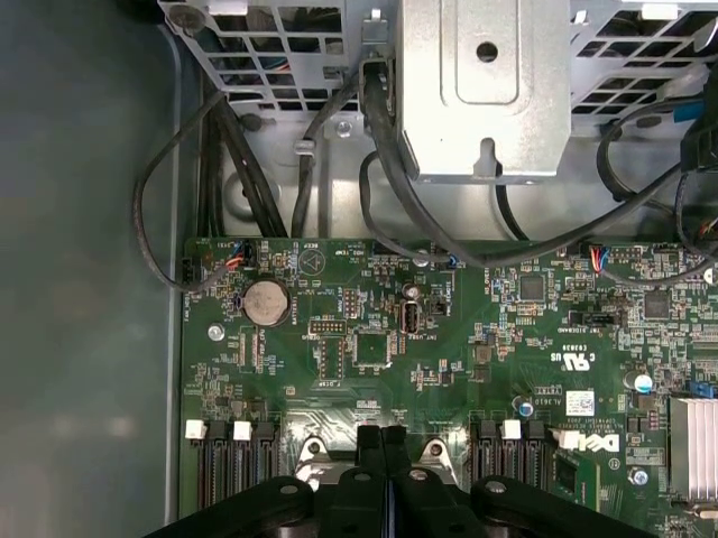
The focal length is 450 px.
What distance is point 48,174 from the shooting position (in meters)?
0.121

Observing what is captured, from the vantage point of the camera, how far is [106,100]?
148mm

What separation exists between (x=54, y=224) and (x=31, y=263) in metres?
0.014

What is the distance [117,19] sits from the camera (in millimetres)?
154

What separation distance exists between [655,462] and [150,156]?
0.260m

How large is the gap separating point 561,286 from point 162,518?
8.17 inches

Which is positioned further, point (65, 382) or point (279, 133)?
point (279, 133)

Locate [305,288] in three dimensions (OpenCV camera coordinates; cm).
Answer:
(-2.3, 0.7, 20.7)

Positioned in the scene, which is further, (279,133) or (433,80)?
(279,133)

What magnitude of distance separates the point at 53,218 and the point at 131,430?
0.088 meters

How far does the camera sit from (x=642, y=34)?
0.147 metres

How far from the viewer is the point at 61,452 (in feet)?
0.419

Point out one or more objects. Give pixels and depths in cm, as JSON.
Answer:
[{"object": "motherboard", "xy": [370, 337], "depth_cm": 20.6}]

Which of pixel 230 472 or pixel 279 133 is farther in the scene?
pixel 279 133

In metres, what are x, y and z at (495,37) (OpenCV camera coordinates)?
(0.040, -0.068, 0.126)

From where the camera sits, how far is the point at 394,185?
0.144 meters

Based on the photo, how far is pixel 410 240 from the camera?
0.208 metres

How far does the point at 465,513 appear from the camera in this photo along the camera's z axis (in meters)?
0.090
